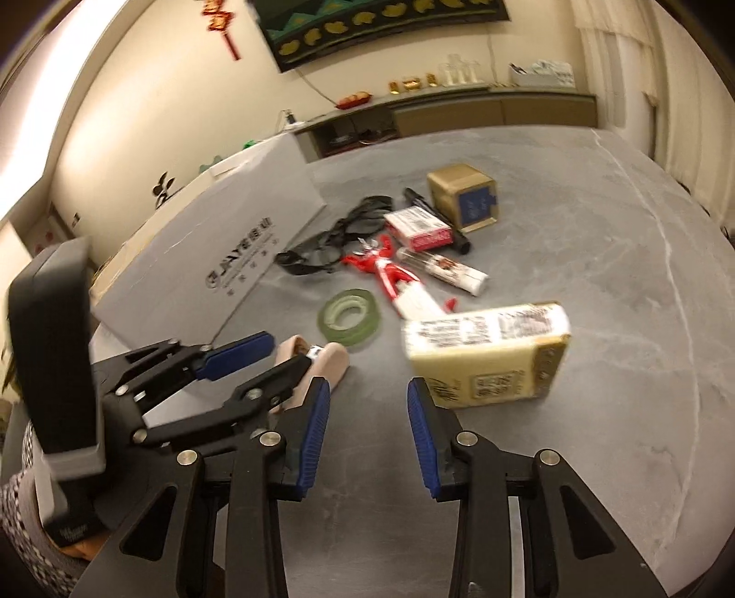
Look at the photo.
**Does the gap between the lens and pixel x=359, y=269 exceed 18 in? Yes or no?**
no

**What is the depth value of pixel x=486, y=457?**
0.064 m

